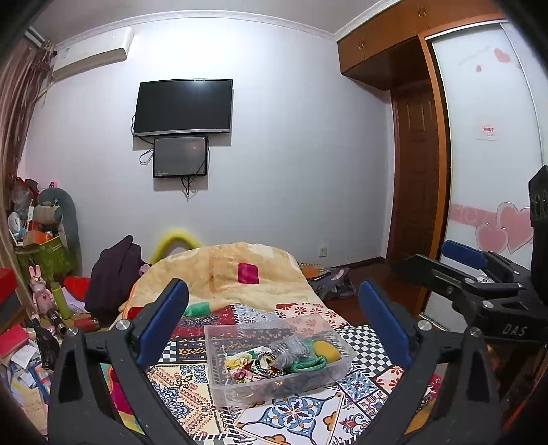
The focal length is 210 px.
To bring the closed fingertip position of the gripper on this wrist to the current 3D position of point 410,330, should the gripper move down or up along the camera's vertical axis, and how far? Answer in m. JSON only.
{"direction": "down", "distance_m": 0.019}

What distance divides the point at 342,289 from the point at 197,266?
4.126ft

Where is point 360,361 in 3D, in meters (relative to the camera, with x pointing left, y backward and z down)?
(-0.189, -0.361, 0.310)

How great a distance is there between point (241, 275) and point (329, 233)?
132.7 cm

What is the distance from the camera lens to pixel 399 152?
1916 mm

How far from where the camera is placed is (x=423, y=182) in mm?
1642

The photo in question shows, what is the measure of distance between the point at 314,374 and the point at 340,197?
179.5cm

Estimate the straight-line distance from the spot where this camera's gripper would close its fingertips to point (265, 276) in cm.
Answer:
73.9

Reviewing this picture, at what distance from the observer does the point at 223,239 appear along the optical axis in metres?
1.618

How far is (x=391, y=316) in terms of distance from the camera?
92 millimetres

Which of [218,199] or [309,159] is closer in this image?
[218,199]

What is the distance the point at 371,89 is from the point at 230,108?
5.298 ft

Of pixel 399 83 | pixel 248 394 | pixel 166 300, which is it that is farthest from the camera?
pixel 399 83

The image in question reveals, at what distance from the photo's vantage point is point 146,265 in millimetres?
832

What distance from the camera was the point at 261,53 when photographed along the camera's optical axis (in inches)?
54.94

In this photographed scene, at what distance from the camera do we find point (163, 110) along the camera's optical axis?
1.194 m

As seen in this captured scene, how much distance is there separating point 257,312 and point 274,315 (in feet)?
0.257

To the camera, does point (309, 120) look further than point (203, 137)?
Yes

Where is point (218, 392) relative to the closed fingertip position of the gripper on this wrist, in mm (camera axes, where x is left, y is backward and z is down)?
(82, -93, 217)

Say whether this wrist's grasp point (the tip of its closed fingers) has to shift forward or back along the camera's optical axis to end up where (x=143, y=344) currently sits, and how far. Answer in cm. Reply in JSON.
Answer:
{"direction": "back", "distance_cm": 6.5}

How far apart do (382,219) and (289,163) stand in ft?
4.284

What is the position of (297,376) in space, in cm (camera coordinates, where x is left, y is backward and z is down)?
(-3.6, -26.3, 24.4)

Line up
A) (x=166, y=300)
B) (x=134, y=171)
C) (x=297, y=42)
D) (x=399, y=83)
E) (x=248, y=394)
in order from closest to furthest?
(x=166, y=300) → (x=248, y=394) → (x=134, y=171) → (x=297, y=42) → (x=399, y=83)

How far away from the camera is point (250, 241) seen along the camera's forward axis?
1699mm

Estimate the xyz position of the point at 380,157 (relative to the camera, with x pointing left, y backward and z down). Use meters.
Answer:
(-1.143, -2.010, -0.683)

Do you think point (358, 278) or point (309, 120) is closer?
point (309, 120)

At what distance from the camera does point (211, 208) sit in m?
1.540
